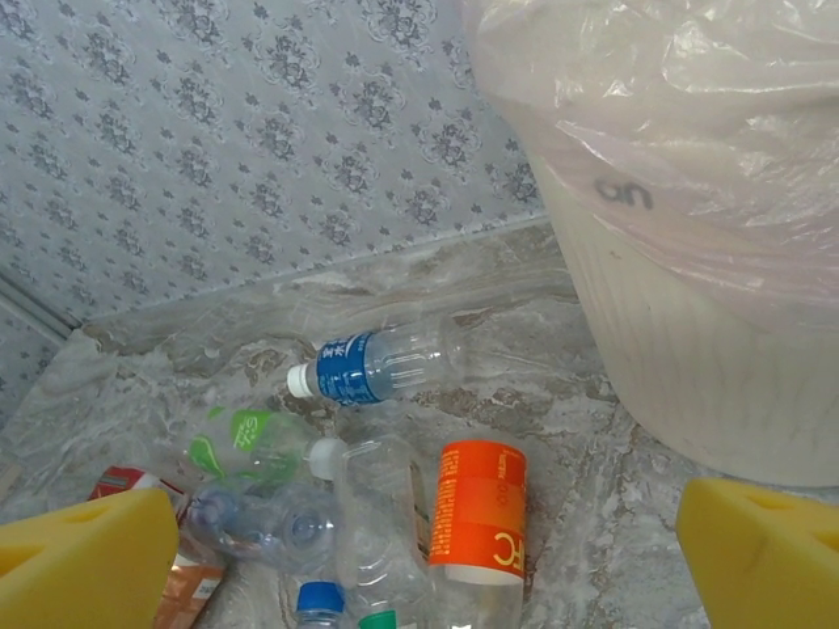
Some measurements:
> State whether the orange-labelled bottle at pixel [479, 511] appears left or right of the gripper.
right
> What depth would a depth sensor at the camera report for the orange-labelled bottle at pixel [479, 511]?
around 12.1 inches
